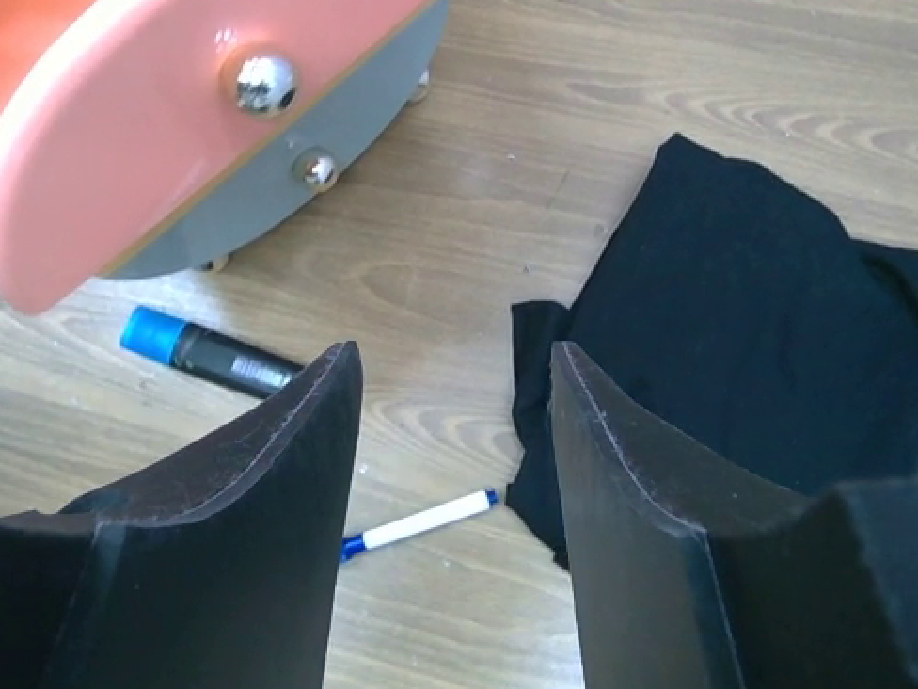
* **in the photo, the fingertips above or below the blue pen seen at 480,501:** above
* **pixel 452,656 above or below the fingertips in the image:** below
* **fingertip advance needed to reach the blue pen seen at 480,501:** 0.069 metres
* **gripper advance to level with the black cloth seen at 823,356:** 0.120 metres
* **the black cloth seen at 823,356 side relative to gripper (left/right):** right
